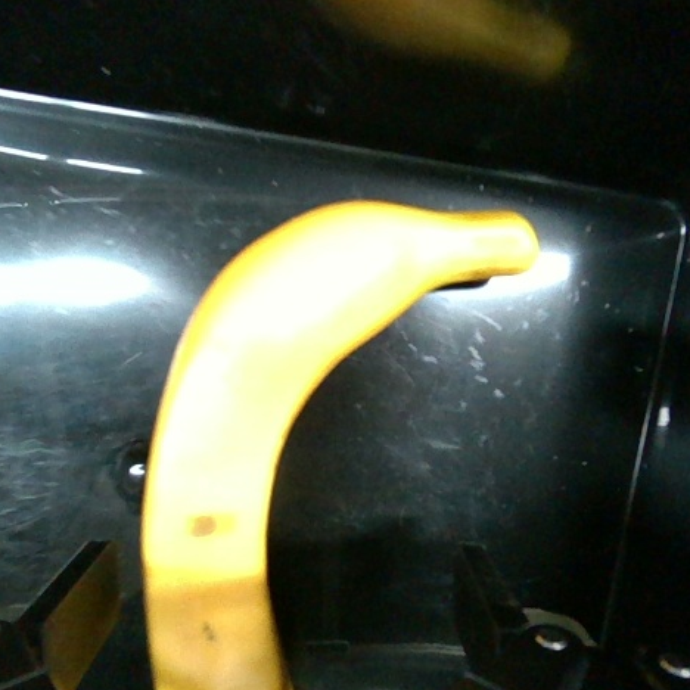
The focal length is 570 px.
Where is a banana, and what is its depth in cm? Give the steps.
Pixel: (338, 272)
Edge pixels: (153, 675), (407, 207)
Span in the image = sqrt((407 - 153)^2 + (675 - 207)^2) = 532 px
Real span ≈ 13.2 cm
Distance = focal length * real span / span in the image = 570 * 13.2 / 532 = 14.1 cm
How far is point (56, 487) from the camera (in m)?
0.18
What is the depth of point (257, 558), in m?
0.14
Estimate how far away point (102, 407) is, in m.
0.17
